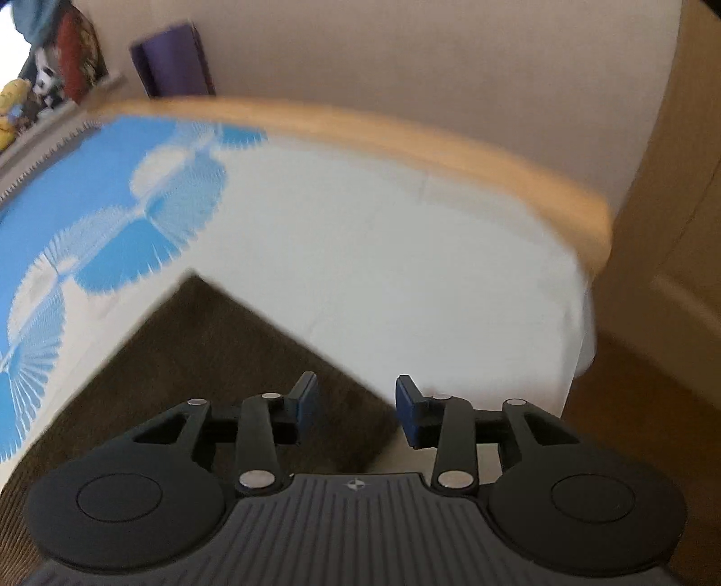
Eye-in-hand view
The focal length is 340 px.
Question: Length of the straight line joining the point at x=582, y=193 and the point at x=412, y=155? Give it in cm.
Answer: approx. 18.1 centimeters

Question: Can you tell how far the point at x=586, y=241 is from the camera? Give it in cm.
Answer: approx. 25.5 centimeters

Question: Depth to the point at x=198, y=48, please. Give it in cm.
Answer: approx. 78.0 centimeters

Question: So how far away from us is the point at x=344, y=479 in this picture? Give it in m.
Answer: approx. 0.059 meters

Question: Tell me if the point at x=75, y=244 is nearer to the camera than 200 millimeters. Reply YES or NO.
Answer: NO

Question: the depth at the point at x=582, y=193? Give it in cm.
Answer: approx. 27.4 centimeters

